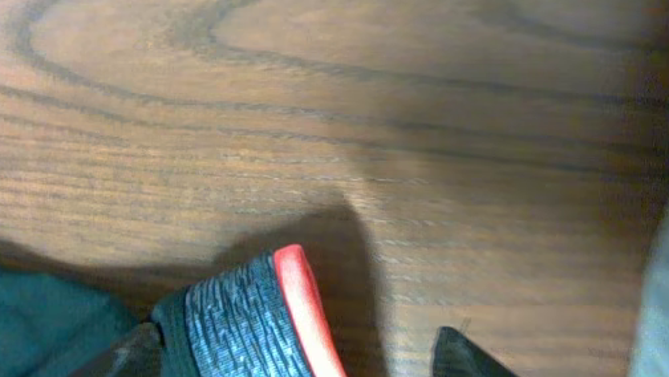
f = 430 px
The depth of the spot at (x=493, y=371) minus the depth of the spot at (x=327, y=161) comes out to -11.4 centimetres.
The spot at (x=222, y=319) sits 15.0 centimetres from the camera.
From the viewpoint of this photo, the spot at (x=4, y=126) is 21.9 centimetres away.
